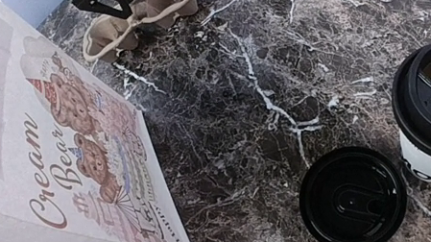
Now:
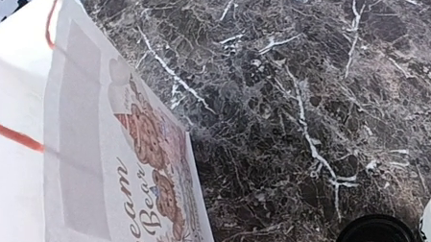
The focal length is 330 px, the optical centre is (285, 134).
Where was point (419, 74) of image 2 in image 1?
[370, 0]
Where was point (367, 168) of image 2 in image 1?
[329, 106]
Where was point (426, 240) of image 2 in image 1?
[412, 167]
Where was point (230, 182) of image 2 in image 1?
[188, 157]
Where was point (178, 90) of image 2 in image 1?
[129, 82]
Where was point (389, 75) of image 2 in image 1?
[336, 8]
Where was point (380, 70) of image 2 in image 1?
[326, 6]
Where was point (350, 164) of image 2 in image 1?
[310, 106]
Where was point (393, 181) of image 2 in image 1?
[361, 114]
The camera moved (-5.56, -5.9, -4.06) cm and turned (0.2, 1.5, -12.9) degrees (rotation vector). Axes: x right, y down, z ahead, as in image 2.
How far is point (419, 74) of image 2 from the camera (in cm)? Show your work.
In image 1: (370, 0)
Lens distortion: too large to triangulate
Depth by eye ≈ 43.4 cm
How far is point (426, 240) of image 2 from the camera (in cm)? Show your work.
In image 1: (412, 167)
Lens distortion: too large to triangulate
Depth by eye ≈ 31.1 cm
